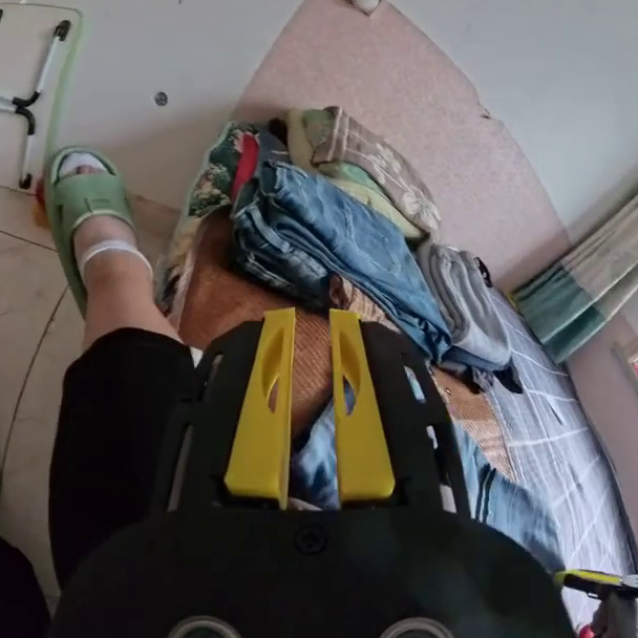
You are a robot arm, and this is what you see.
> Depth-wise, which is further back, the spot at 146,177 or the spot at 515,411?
Of the spot at 146,177 and the spot at 515,411, the one sitting further away is the spot at 146,177.
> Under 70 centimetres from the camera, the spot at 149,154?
no
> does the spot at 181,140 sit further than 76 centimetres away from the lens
yes
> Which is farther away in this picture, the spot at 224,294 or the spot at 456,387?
Between the spot at 224,294 and the spot at 456,387, the object deeper in the scene is the spot at 456,387.
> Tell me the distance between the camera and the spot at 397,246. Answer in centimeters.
Seen from the camera, the spot at 397,246 lies at a depth of 97.7 centimetres.
